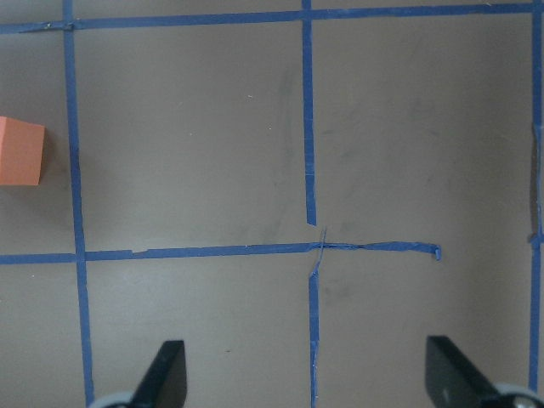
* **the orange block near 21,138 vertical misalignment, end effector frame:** 4 in up
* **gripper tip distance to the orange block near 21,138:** 14 in
